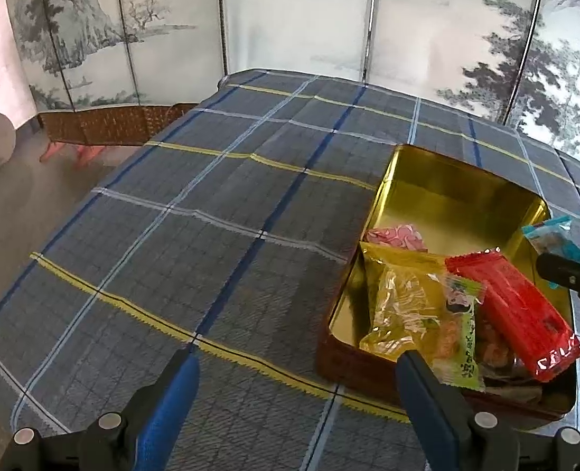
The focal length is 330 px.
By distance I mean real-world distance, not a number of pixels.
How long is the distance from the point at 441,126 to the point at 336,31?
0.658 metres

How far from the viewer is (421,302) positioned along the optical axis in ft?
0.608

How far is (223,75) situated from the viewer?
1103 millimetres

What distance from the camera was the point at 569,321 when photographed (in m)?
0.163

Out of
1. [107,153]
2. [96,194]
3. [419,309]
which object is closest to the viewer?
[419,309]

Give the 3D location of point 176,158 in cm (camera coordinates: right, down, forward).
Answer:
(-13.7, -9.6, 37.4)

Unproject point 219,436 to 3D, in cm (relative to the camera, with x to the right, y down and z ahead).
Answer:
(-4.3, 11.7, 16.2)

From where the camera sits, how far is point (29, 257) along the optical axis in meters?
0.259

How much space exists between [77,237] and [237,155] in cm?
20.2

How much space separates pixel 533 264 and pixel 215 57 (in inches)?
46.06

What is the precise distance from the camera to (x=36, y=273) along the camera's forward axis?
0.247 metres

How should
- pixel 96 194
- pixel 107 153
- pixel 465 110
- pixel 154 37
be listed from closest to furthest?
pixel 96 194 < pixel 465 110 < pixel 154 37 < pixel 107 153

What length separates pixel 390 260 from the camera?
0.685ft

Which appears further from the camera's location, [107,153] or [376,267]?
[107,153]

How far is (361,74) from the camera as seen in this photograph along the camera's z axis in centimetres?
98.5

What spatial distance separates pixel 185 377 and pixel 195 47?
49.43 inches

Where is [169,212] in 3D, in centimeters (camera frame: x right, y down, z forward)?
(-11.7, -2.5, 30.3)

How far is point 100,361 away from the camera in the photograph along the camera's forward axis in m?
0.192

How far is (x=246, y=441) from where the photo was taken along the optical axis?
0.528ft

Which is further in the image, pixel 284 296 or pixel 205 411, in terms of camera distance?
pixel 284 296

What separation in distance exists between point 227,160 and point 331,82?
324 mm

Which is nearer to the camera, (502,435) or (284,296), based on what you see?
(502,435)

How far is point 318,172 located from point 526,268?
9.50 inches
